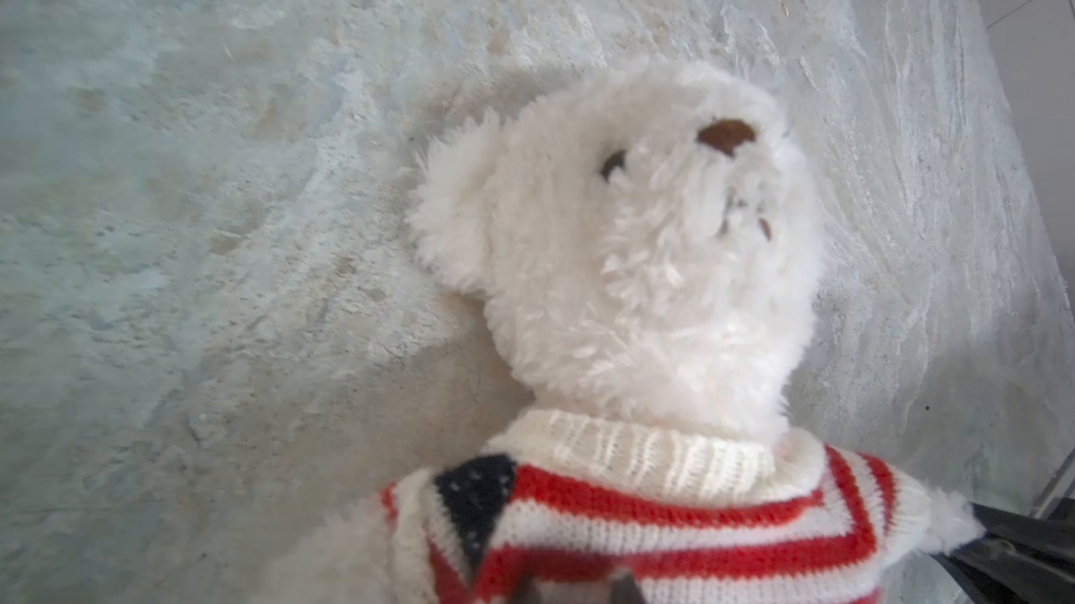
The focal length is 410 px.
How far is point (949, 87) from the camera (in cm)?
37.5
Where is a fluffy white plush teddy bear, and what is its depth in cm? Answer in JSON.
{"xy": [621, 214], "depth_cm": 9.7}
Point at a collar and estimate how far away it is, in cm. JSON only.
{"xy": [658, 464], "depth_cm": 10.0}
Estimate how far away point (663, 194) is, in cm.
9.1
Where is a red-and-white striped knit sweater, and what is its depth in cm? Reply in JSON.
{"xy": [757, 539], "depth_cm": 10.0}
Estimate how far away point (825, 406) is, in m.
0.249
